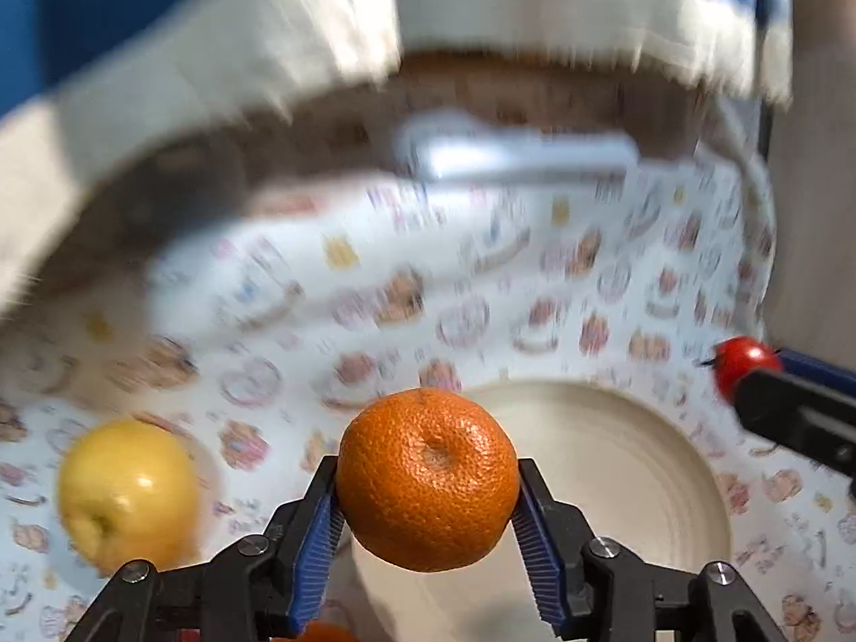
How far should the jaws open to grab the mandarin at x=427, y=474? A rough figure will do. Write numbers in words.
forty-six millimetres
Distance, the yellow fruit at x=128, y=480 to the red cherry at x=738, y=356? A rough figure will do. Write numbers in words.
two hundred fifty millimetres
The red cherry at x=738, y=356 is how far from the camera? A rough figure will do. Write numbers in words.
ninety-six millimetres
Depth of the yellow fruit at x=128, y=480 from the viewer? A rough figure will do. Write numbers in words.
one hundred fifty-seven millimetres
